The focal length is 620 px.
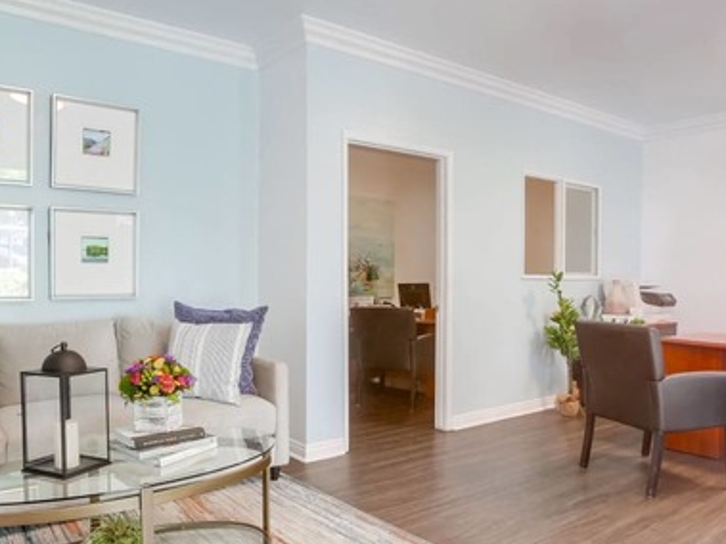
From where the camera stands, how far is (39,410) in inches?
115

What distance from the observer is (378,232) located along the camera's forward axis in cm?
800

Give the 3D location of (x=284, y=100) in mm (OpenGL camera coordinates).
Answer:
(-521, 1133, -4182)

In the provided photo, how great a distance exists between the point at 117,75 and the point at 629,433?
14.2ft

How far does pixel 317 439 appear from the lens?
3973 mm

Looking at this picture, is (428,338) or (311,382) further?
(428,338)

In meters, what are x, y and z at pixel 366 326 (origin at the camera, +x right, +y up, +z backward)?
(0.04, -0.52, -5.81)

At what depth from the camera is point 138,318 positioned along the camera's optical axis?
3845 mm

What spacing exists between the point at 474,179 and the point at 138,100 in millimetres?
2476

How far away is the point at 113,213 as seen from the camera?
12.8 feet

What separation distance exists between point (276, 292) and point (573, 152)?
3.22m

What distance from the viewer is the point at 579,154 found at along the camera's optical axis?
5877 mm

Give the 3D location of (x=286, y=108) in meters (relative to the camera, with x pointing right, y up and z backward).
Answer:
(-0.51, 1.08, -4.16)

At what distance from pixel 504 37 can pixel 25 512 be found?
3.77 metres

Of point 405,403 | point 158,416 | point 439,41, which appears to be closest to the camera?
point 158,416

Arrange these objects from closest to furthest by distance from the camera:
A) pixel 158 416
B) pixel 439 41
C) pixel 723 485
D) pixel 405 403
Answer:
pixel 158 416 < pixel 723 485 < pixel 439 41 < pixel 405 403

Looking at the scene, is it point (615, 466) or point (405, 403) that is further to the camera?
point (405, 403)

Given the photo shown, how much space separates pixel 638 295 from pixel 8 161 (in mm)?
5126

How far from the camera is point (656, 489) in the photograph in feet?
10.9

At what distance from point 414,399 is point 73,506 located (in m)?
4.00

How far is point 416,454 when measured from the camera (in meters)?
4.02

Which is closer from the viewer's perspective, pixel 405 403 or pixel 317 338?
pixel 317 338

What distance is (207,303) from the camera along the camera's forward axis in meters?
4.27
